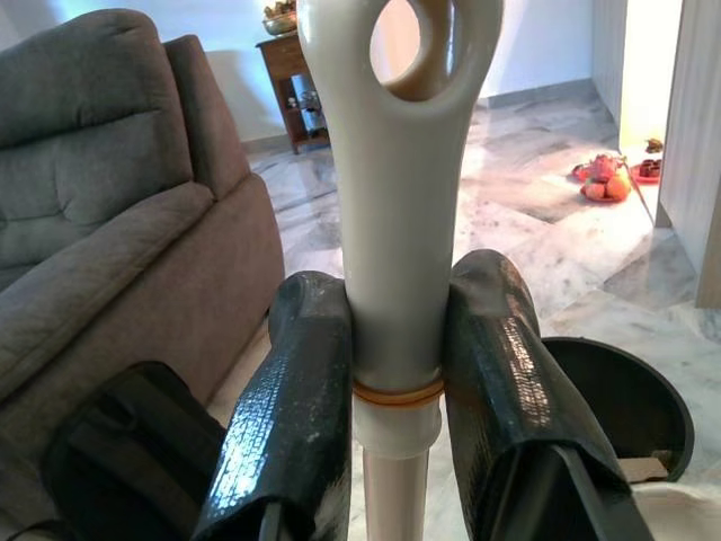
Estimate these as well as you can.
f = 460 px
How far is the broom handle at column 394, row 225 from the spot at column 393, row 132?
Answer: about 0.6 inches
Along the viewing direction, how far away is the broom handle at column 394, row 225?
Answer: about 2.9 inches
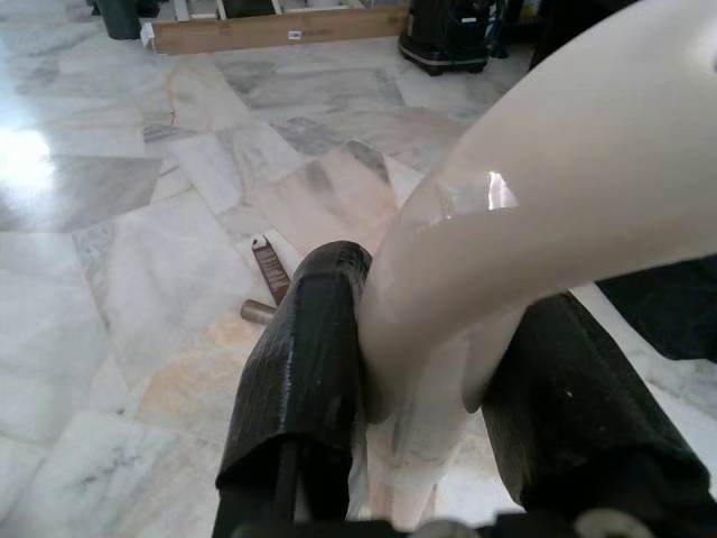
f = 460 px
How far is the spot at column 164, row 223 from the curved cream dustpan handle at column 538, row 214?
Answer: about 44.9 inches
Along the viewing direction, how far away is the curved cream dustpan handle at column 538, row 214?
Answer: about 3.3 inches
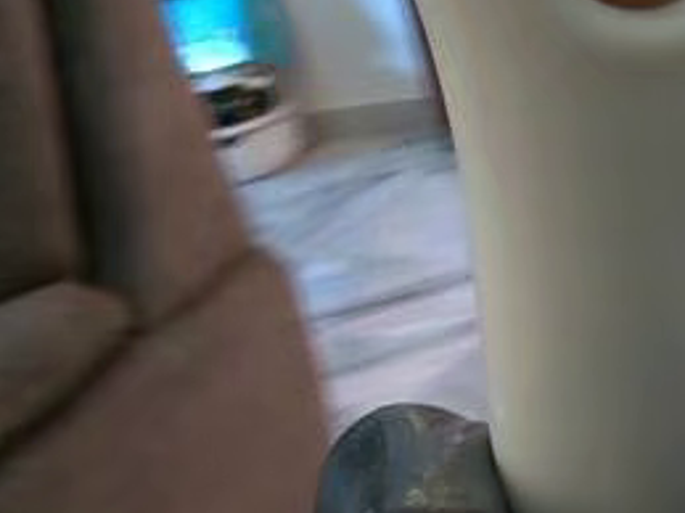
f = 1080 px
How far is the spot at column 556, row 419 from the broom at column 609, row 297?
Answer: about 0.4 inches
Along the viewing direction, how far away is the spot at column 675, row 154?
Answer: about 2.7 inches
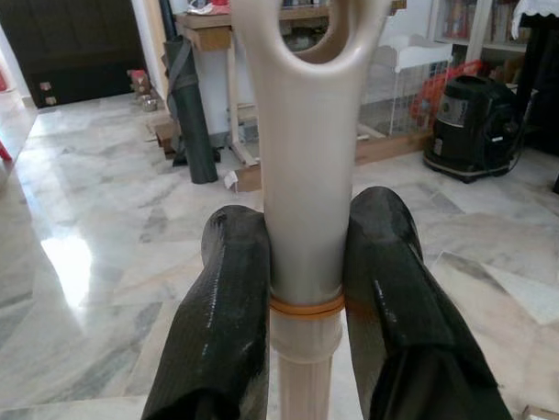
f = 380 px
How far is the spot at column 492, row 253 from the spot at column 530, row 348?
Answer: about 15.2 inches
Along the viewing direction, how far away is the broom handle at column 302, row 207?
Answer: about 3.2 inches
